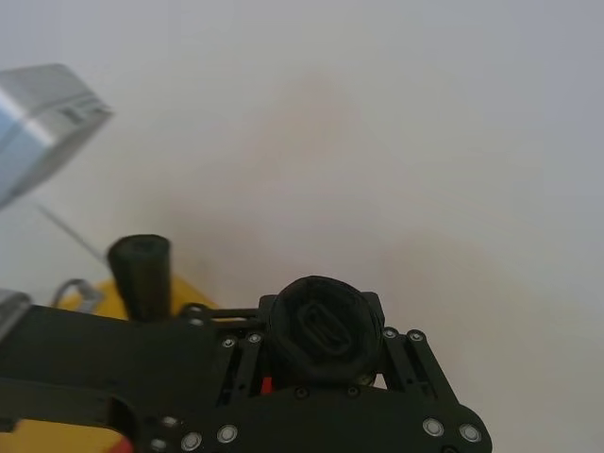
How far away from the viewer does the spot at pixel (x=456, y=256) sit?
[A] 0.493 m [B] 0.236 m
B
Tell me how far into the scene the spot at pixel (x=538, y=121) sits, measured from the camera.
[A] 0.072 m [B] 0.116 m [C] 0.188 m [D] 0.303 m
C
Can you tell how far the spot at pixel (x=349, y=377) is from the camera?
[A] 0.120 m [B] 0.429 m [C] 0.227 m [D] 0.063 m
A
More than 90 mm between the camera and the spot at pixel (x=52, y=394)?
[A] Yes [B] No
A
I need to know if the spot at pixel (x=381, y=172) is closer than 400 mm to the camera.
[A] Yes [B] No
A
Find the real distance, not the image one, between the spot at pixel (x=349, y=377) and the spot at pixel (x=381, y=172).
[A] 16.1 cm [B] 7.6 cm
A
